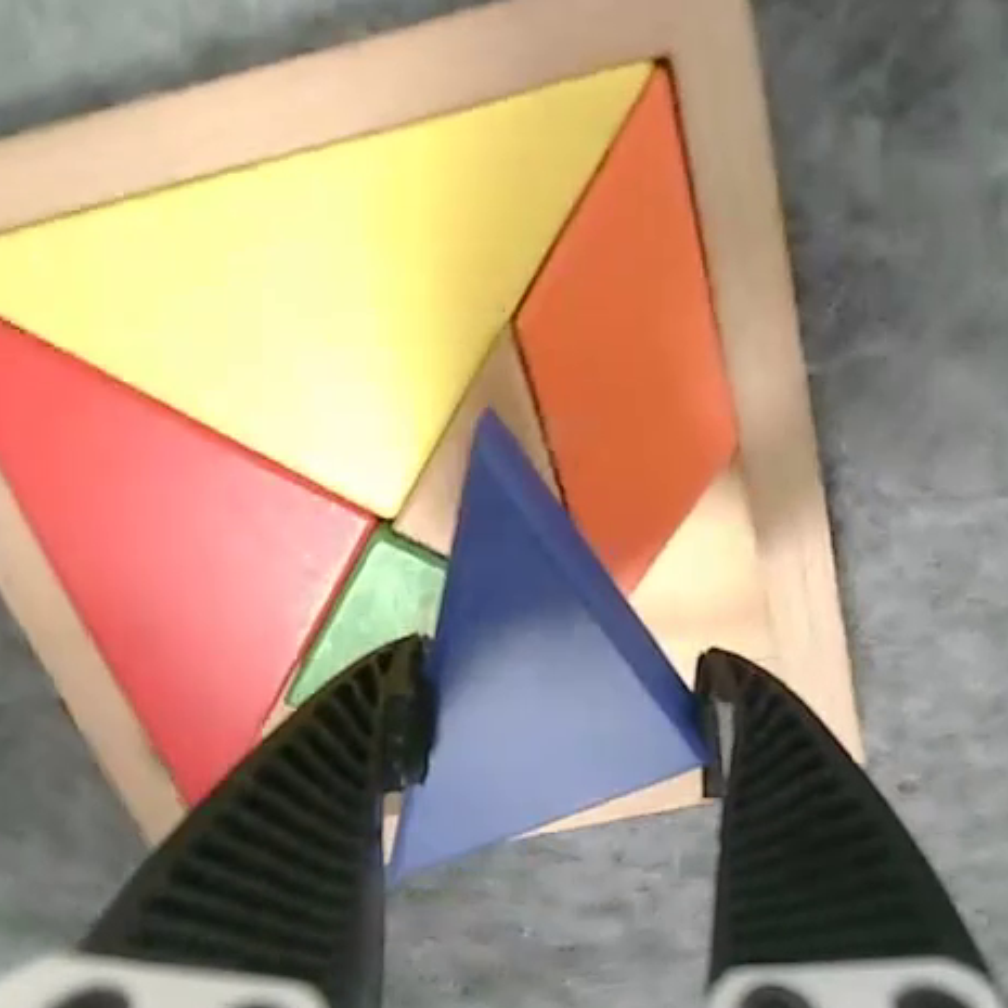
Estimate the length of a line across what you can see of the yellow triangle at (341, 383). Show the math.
True size ≈ 4.9 cm
Edge pixels: (282, 159), (376, 513)
Size in the image = √((376 − 282)² + (513 − 159)²) = 366 px
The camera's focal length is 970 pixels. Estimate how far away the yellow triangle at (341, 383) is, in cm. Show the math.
Depth = focal length × true size / size in the image = 970 × 4.9 / 366 = 13.0 cm
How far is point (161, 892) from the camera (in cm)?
8.2
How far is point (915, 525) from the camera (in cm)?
15.1
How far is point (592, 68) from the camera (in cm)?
11.8
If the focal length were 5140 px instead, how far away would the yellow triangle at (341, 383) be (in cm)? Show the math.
Depth = focal length × true size / size in the image = 5140 × 4.9 / 366 = 68.8 cm
